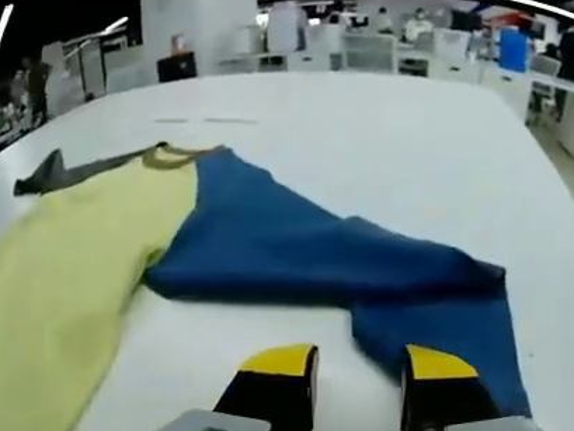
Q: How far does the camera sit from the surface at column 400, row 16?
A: 190 in
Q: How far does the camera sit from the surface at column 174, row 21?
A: 99 in
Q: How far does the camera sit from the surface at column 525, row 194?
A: 9 in
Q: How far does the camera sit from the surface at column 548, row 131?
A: 95 in
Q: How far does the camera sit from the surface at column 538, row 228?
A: 7 in
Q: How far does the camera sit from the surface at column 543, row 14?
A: 130 in
